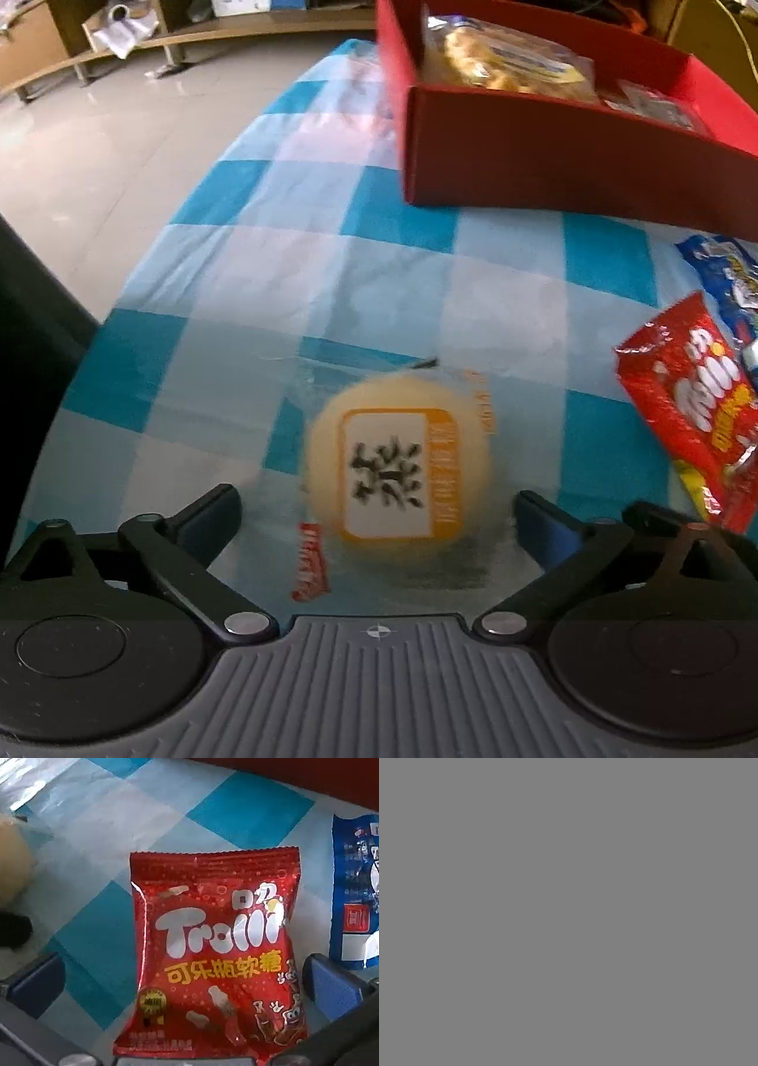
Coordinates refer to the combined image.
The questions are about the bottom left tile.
In the comparison between point [196, 960] and point [37, 863], the closer to the camera is point [196, 960].
The actual distance between point [321, 1022] and point [37, 863] is close to 17.4 cm.
The red Trolli candy bag seen at [215, 947] has a depth from the camera of 13.1 cm.
